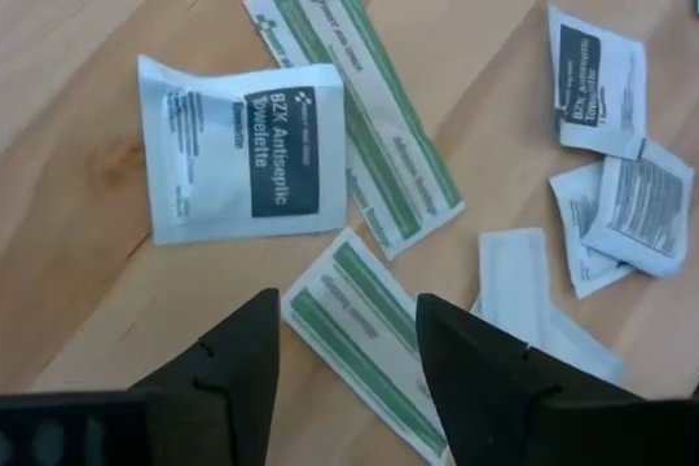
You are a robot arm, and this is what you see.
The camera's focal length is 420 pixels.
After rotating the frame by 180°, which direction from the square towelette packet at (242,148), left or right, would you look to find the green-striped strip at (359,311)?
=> left
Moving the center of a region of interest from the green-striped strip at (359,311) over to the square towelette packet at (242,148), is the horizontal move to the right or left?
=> left
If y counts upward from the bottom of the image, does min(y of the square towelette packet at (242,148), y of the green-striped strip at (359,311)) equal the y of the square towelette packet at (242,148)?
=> no
